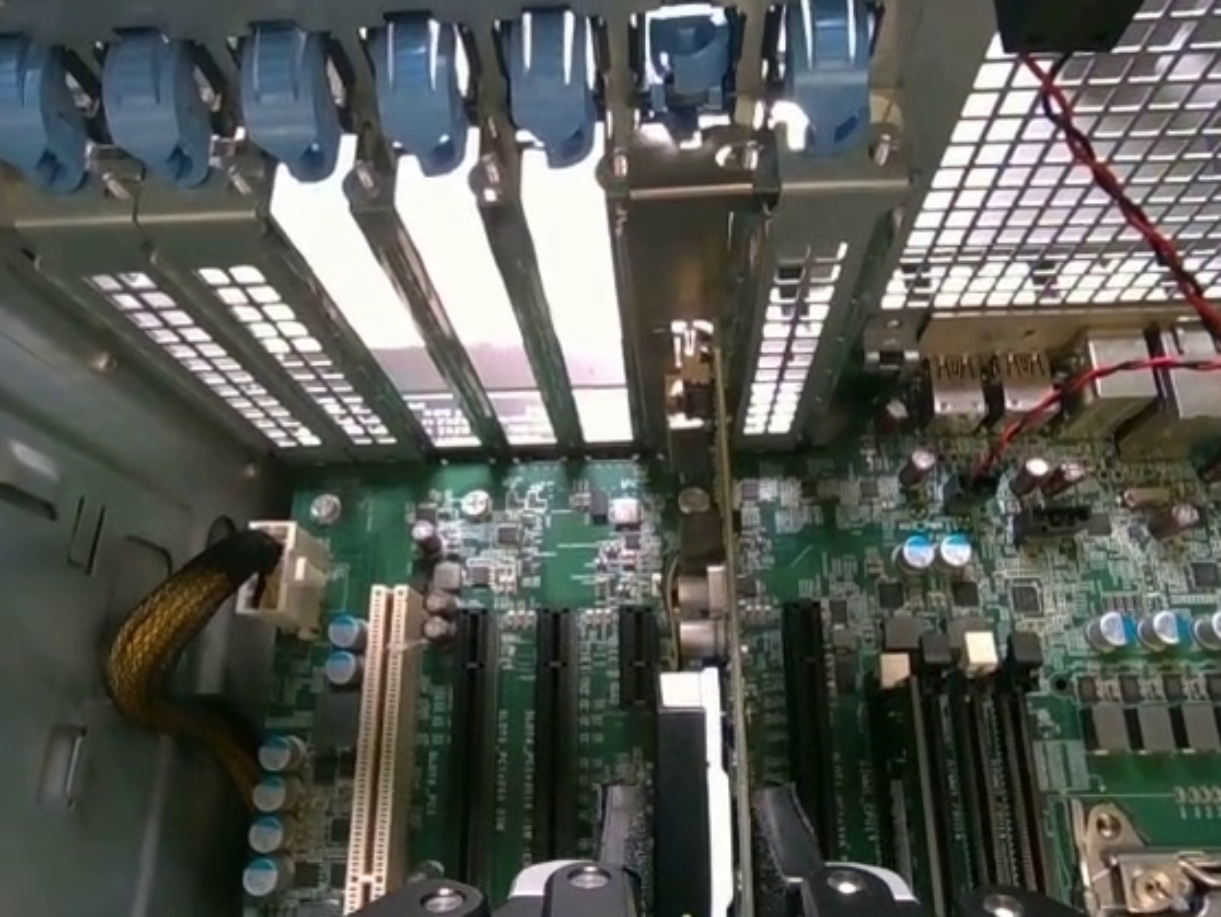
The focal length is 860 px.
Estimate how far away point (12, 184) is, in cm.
13.9
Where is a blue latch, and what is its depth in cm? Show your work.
Location: (27, 119)
Edges: (28, 40), (28, 178)
Size in pixels = 178 - 40 = 138 px
True size ≈ 2.0 cm
Distance = focal length * true size / size in pixels = 860 * 2.0 / 138 = 12.5 cm
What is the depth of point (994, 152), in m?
0.155
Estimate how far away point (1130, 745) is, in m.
0.199
